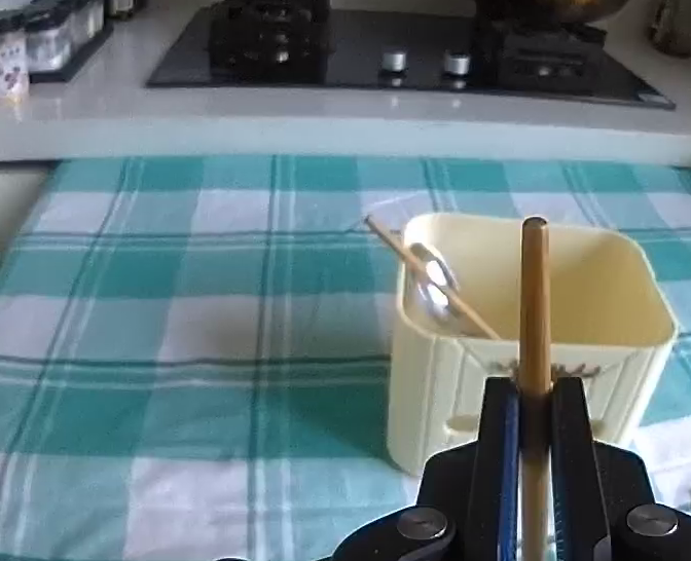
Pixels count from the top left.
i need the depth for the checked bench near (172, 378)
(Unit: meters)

About 0.464 m from the camera.

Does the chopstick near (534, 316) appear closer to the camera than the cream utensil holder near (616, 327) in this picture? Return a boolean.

true

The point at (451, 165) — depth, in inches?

That's 28.6 in.

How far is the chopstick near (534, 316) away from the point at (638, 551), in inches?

About 2.7 in, straight-line.

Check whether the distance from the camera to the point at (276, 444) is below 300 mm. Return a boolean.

false

